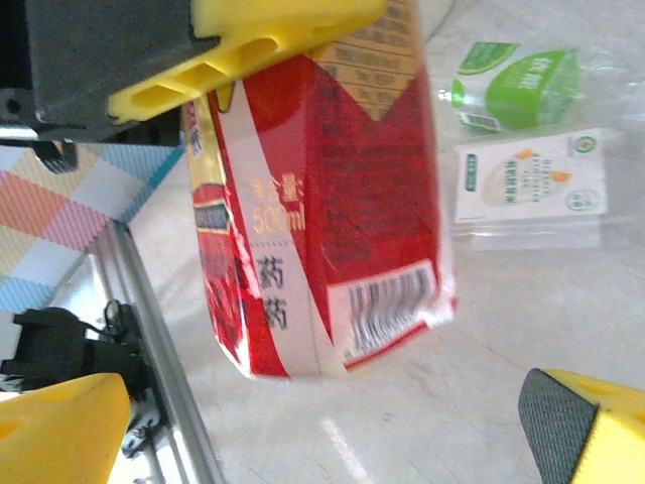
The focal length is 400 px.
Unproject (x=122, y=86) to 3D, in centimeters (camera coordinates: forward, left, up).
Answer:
(7.0, 3.5, 2.8)

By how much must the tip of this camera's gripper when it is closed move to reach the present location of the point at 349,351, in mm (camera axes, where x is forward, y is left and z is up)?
(-3, -6, 11)

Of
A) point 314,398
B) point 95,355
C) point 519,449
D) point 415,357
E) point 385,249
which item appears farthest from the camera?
point 95,355

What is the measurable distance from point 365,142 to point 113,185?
0.693 metres

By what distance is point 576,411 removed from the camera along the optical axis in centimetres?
7.4

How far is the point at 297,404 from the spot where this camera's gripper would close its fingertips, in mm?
279

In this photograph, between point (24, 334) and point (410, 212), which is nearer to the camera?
point (410, 212)

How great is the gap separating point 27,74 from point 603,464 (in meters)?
0.134

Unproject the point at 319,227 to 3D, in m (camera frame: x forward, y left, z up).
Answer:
(0.084, 0.000, 0.003)

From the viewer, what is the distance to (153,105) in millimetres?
82

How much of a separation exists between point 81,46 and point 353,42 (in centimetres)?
5.1

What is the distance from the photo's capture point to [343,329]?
8.8cm

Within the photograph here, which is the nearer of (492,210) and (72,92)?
(72,92)

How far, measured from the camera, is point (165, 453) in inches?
16.26

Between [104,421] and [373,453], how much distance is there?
0.261 m

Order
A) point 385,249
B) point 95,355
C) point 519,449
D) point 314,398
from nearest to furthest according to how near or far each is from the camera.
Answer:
1. point 385,249
2. point 519,449
3. point 314,398
4. point 95,355

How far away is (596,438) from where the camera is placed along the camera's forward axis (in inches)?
2.74

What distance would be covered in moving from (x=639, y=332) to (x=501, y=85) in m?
0.189

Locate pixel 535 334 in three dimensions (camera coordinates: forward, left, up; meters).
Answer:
(0.268, -0.149, -0.062)

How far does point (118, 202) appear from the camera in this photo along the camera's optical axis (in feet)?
2.287

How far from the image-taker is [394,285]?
94 mm

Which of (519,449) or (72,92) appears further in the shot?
(519,449)

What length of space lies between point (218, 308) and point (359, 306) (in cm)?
4.2

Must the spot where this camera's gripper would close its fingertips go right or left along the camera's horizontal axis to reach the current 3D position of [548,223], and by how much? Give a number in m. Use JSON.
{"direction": "right", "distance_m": 0.140}

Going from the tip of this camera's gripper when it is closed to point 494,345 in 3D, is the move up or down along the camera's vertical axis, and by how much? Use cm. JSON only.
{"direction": "down", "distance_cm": 3.7}

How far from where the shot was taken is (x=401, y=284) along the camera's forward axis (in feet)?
0.314

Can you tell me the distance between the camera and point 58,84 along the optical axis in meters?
0.069
